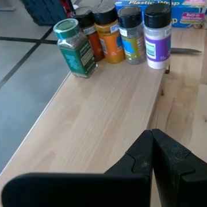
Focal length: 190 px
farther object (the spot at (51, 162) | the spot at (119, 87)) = the spot at (119, 87)
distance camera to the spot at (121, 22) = 32.3 cm
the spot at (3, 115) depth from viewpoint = 164.6 cm
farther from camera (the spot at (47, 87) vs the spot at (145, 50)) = the spot at (47, 87)
